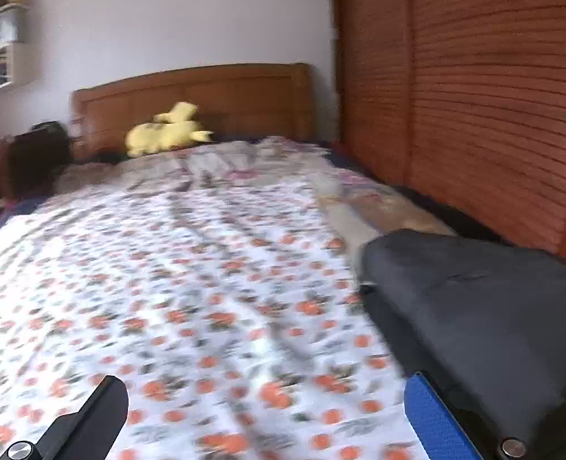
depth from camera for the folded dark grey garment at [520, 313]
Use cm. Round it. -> About 22 cm.
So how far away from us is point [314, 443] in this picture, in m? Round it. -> About 0.27 m.
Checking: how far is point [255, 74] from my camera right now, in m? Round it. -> About 1.92 m.
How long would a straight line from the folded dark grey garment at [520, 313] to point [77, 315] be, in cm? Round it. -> About 61 cm.
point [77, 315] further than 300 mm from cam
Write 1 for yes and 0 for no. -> 1
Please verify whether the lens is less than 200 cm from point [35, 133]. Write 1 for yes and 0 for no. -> 1
